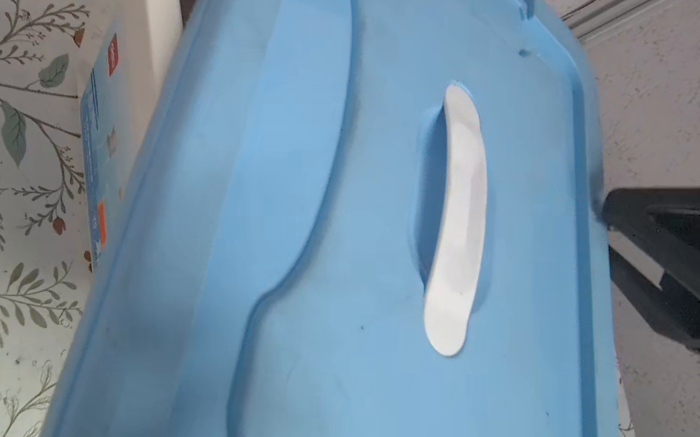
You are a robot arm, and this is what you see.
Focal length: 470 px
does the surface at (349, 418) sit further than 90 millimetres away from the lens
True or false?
true
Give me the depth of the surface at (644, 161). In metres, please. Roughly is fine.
0.83 metres.
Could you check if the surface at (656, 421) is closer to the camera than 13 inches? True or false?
false
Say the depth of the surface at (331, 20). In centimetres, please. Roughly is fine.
It's about 17 centimetres away.
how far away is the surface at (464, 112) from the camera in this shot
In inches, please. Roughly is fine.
It's roughly 8 inches from the lens.
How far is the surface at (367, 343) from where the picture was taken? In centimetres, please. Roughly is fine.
Roughly 14 centimetres from the viewpoint.
